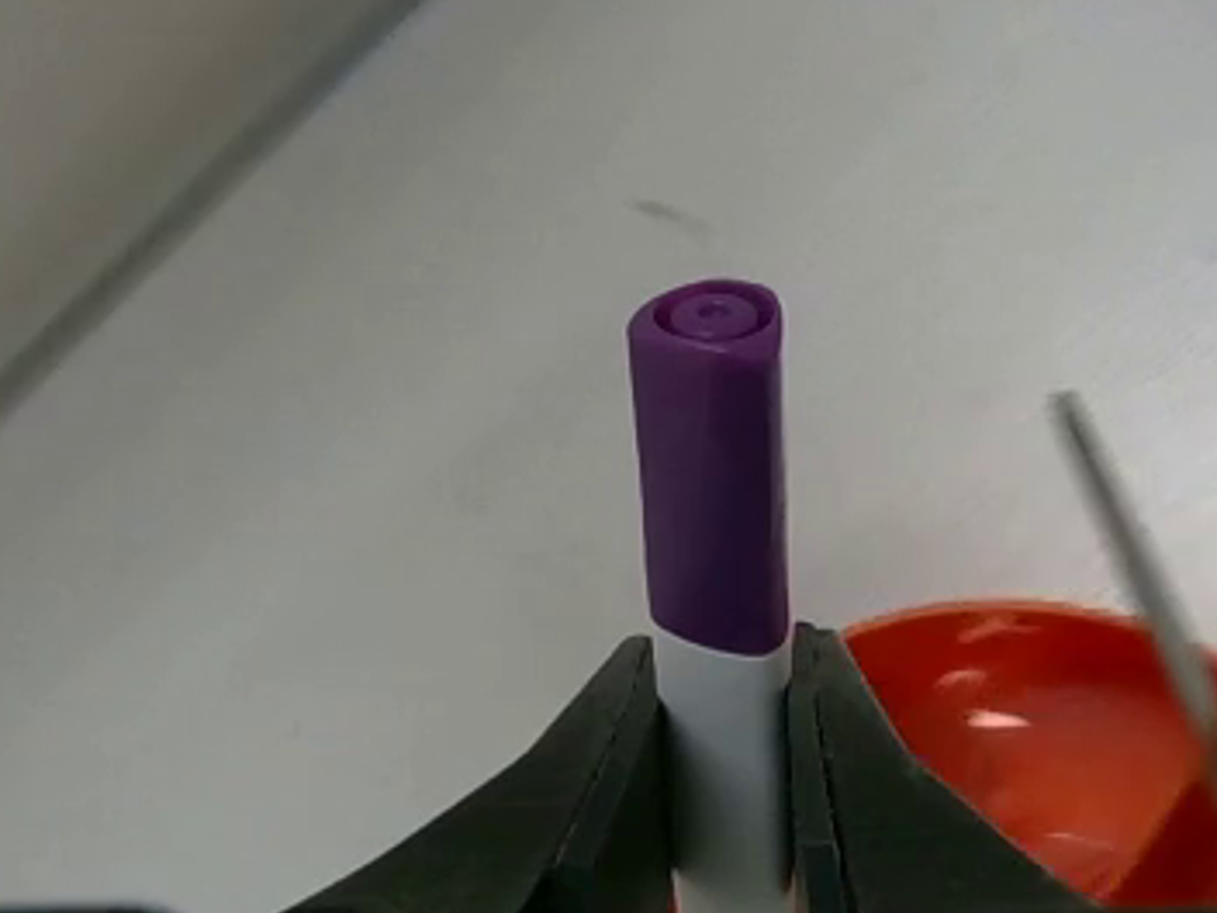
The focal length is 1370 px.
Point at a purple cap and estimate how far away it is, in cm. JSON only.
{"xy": [703, 340], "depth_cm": 10.5}
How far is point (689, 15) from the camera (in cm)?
39.7
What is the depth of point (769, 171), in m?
0.38
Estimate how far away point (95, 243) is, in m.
0.46
